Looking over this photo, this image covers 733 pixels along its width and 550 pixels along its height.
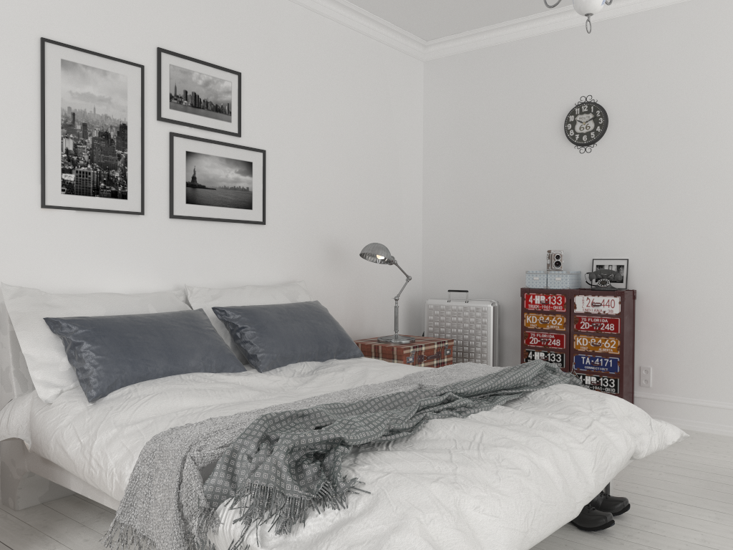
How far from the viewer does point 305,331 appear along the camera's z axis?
140 inches

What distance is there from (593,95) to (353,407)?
3449mm

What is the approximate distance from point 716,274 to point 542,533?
119 inches

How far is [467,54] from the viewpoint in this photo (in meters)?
5.33

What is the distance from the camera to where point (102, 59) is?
3264 mm

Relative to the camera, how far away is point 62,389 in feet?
8.59

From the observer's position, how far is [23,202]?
298 centimetres

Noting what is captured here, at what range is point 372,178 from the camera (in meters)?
5.05

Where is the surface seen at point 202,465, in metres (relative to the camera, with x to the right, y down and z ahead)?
(-0.48, 0.56, 1.86)

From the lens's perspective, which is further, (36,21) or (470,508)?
(36,21)

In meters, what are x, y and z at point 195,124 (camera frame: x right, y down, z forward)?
(-1.00, -0.88, 3.71)

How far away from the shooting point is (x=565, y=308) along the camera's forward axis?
14.9 ft

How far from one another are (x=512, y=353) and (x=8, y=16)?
4.01 meters

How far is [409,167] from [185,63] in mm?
2300

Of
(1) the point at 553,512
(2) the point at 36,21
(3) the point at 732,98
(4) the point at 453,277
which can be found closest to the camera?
(1) the point at 553,512

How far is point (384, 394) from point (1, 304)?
179cm

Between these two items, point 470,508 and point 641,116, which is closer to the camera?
point 470,508

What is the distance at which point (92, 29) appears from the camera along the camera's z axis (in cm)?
323

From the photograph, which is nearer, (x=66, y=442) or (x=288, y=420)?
(x=288, y=420)

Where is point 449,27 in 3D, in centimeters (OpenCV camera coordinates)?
(68, -201, 515)

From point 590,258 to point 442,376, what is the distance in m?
2.25

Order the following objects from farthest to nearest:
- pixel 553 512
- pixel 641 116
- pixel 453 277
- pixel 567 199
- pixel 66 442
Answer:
1. pixel 453 277
2. pixel 567 199
3. pixel 641 116
4. pixel 66 442
5. pixel 553 512

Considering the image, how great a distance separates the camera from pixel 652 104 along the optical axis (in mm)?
4428
